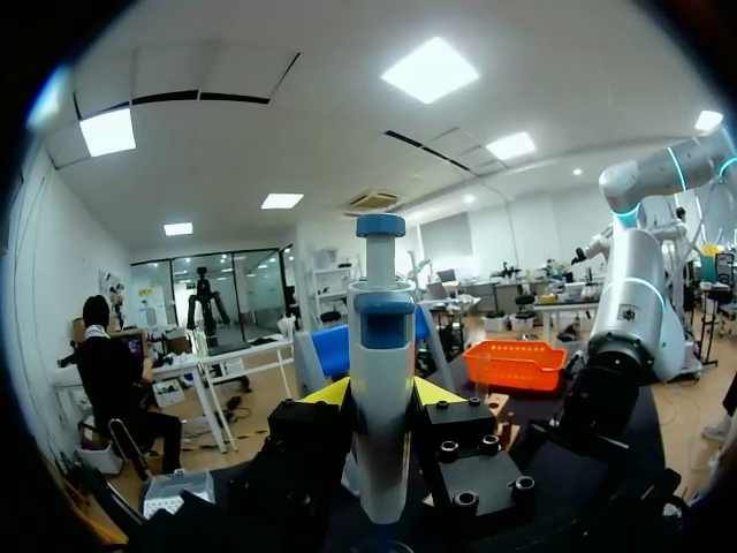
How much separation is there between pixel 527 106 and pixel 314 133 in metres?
2.191

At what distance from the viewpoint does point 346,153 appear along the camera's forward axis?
8.328 ft

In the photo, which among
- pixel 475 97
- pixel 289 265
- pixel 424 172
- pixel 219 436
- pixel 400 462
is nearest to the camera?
pixel 400 462

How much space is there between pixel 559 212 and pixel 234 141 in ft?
17.826

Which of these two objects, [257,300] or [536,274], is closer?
[536,274]

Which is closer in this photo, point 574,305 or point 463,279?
point 574,305

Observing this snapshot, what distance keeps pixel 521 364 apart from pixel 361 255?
5.219 metres

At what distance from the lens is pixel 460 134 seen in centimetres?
228.1

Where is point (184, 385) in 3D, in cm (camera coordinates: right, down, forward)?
(-284.4, 140.9, 250.3)

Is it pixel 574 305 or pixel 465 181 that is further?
pixel 465 181

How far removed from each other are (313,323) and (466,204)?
13.405 ft

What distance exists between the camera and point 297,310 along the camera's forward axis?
583.8 cm

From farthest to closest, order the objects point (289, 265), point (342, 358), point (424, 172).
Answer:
point (289, 265) > point (424, 172) > point (342, 358)

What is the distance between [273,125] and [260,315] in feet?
15.363

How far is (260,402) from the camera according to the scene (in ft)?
7.224

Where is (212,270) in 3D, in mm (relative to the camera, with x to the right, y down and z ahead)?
(-3909, -431, 4727)

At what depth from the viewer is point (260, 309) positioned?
5424mm

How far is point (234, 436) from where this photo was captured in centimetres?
149.8

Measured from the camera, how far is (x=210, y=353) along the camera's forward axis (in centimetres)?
145.8

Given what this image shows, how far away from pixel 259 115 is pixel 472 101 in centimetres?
192.5

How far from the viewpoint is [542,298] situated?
157.2cm

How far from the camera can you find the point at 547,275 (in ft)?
11.508

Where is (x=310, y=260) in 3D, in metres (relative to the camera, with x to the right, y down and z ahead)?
(-1.455, -0.576, 4.939)
